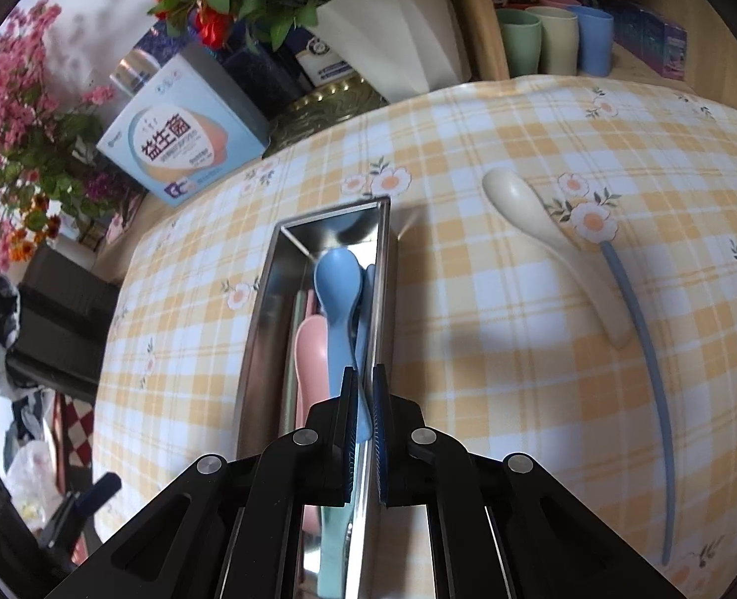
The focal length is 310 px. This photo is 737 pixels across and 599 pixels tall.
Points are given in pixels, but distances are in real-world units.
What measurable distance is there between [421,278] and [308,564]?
0.22 m

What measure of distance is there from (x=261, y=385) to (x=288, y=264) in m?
0.10

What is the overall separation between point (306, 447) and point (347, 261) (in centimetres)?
16.2

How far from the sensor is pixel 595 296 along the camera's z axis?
0.14 metres

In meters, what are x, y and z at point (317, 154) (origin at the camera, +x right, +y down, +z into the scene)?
(-0.059, -0.171, 0.330)

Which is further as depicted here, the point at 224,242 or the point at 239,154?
the point at 239,154

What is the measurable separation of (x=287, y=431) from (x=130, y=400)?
0.915ft

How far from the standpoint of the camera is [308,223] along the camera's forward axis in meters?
0.23

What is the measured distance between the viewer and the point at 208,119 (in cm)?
37.2

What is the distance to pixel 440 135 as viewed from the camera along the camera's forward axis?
264mm

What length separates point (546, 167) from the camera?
0.678 ft

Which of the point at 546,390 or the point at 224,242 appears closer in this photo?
the point at 546,390

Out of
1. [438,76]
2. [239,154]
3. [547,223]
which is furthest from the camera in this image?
[239,154]

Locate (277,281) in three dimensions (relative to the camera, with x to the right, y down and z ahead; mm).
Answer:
(-67, -13, 222)

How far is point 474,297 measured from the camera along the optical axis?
189 millimetres

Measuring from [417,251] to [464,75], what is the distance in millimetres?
256

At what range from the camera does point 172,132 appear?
37.5 centimetres

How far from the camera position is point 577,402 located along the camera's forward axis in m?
0.14

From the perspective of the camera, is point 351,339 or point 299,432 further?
point 351,339

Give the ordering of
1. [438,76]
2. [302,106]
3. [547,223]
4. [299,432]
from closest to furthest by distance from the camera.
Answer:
[299,432] < [547,223] < [438,76] < [302,106]

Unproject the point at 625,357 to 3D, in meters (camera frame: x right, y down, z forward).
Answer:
(0.153, 0.033, 0.133)

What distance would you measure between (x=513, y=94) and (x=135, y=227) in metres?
0.88

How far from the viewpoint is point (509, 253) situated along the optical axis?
0.629 feet
